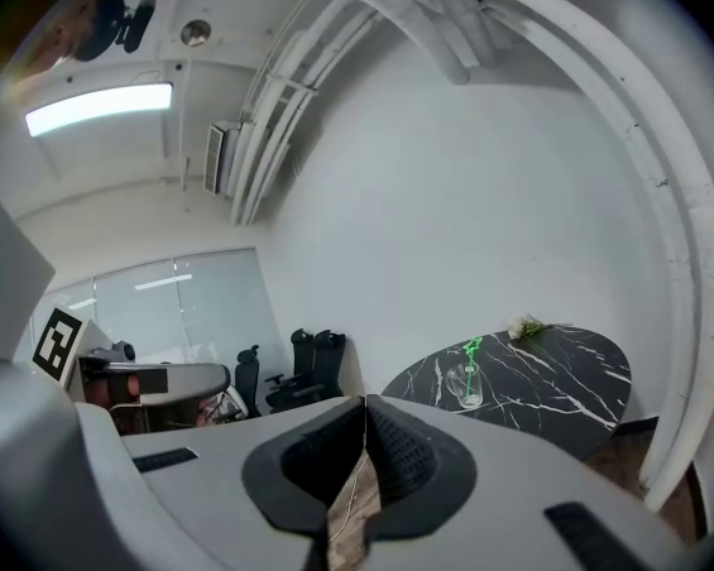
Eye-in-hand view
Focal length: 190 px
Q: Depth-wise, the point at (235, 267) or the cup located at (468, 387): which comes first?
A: cup located at (468, 387)
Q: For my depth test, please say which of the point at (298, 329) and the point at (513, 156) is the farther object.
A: point at (298, 329)
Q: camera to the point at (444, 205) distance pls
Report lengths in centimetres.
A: 97.9
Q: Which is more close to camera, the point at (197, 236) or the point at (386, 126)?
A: point at (386, 126)
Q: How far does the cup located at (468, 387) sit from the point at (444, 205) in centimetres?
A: 92.2
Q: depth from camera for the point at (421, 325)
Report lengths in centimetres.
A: 120.5
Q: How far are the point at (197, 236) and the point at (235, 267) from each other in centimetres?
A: 70.6
